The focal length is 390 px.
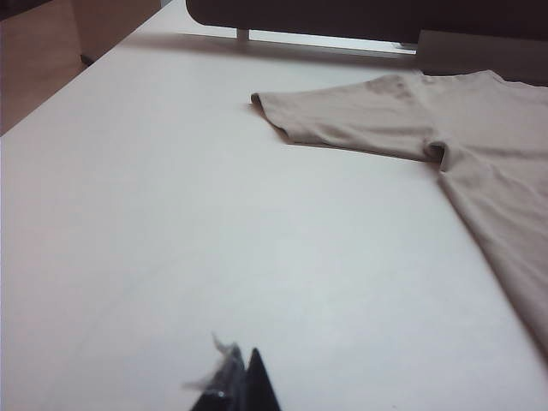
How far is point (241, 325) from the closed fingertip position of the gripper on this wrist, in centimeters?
15.2

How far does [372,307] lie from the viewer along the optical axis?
259 mm

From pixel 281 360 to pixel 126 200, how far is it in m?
0.195

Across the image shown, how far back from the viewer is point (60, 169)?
36.5 cm

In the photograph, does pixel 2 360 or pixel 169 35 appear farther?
pixel 169 35

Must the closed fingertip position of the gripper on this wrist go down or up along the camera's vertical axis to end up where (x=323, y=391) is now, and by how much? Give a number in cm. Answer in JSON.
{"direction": "down", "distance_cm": 6.3}

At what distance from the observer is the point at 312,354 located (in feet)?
0.754

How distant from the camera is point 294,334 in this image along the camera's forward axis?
24.0 cm

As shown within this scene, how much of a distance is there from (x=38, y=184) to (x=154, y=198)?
104 millimetres

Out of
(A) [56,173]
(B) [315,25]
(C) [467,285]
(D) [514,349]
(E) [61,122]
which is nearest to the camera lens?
(D) [514,349]

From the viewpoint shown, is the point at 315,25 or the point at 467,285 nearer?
the point at 467,285

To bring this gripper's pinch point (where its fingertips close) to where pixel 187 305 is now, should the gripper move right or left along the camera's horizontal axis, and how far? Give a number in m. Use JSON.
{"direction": "left", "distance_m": 0.052}

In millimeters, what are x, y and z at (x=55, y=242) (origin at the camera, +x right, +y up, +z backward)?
(-168, -27, -290)

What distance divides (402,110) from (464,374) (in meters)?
0.379

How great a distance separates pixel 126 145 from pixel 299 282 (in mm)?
247

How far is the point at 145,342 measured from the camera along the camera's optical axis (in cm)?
23.0

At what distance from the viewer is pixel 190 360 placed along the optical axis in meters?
0.223

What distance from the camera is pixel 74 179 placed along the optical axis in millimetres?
354

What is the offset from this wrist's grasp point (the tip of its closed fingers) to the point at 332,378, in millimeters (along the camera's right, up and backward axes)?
(38, -58, -124)

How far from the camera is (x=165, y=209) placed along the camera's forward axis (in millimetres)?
328

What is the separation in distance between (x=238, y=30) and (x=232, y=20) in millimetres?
29

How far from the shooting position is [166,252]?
28.9 centimetres

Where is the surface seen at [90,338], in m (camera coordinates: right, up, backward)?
(-0.112, -0.078, -0.230)

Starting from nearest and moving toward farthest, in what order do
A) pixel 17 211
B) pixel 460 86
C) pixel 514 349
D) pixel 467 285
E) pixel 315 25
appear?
pixel 514 349, pixel 467 285, pixel 17 211, pixel 460 86, pixel 315 25

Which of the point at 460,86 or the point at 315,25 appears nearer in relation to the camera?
the point at 460,86

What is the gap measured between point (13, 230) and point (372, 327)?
27.3 centimetres

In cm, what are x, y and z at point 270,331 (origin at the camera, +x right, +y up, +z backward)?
(-0.7, -7.7, -24.0)
